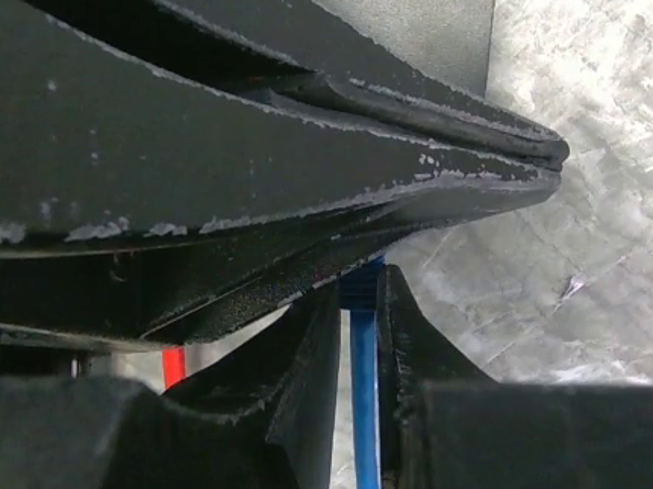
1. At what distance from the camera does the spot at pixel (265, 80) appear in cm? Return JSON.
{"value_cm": 7.2}
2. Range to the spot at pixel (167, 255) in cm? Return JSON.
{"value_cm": 9.5}
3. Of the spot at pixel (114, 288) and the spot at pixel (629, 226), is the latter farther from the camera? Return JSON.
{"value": true}
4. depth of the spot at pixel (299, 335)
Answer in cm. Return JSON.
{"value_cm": 9.8}
